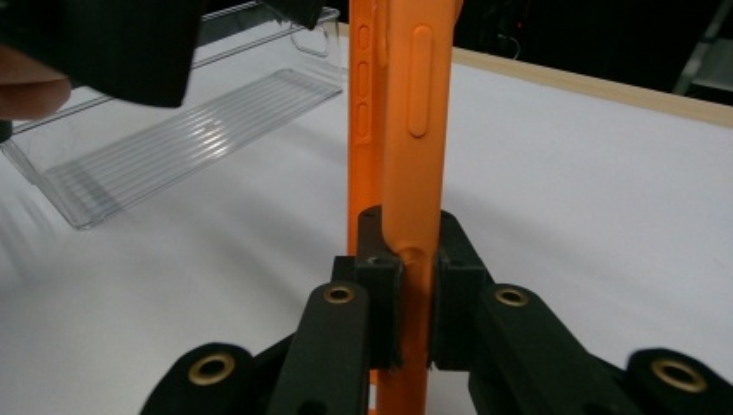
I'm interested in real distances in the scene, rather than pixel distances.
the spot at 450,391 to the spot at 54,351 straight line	7.5 inches
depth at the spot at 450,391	6.2 inches
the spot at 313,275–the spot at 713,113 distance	15.8 inches
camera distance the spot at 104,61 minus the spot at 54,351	-4.8 inches
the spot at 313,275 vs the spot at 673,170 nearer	the spot at 313,275
